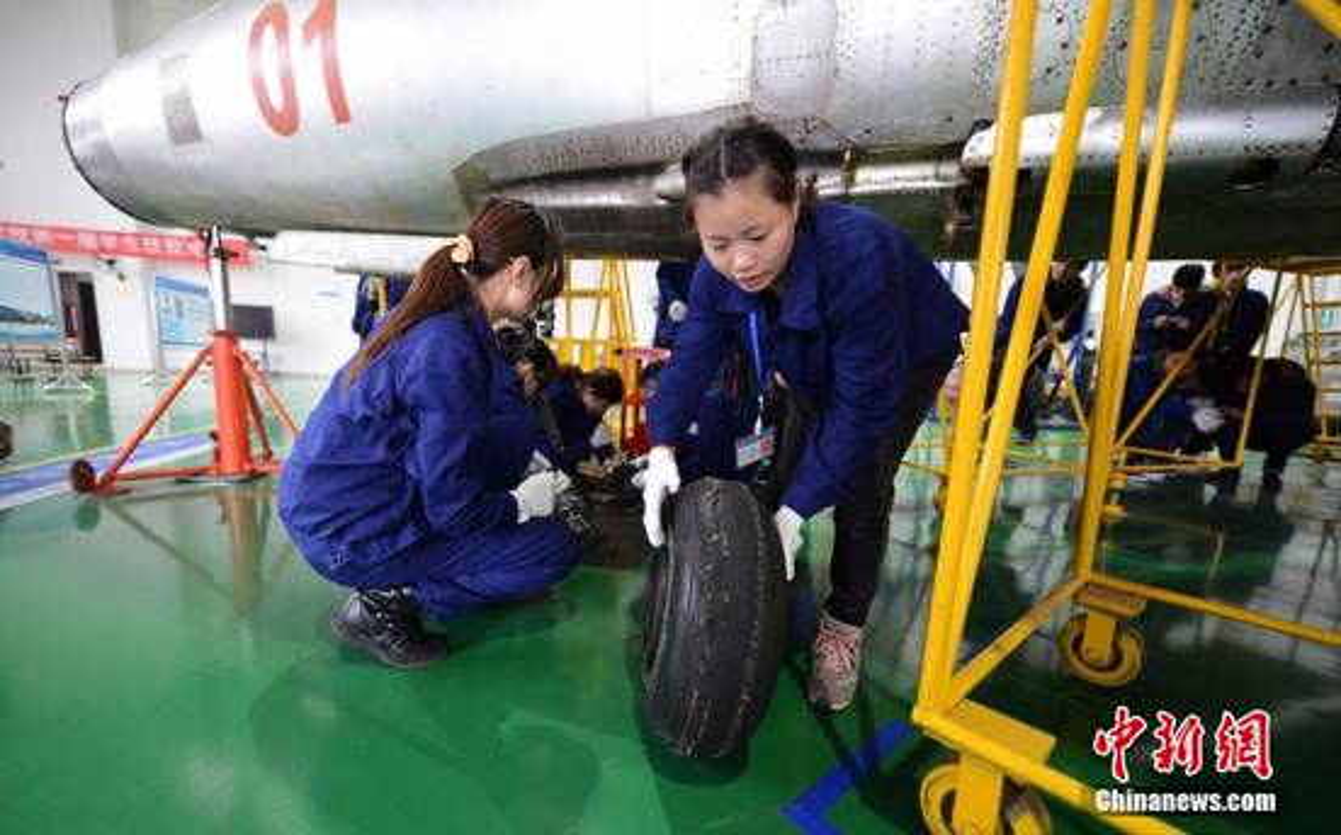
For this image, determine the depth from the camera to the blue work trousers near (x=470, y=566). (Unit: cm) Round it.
The camera sees the blue work trousers near (x=470, y=566) at a depth of 139 centimeters.
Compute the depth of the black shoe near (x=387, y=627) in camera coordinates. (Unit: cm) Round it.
The black shoe near (x=387, y=627) is at a depth of 137 centimeters.
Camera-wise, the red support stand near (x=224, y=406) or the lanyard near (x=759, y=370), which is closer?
Weighing the red support stand near (x=224, y=406) against the lanyard near (x=759, y=370) for camera distance, the nearer is the lanyard.
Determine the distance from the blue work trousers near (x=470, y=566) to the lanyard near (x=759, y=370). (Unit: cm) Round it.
The straight-line distance between the blue work trousers near (x=470, y=566) and the lanyard near (x=759, y=370) is 70 centimeters.
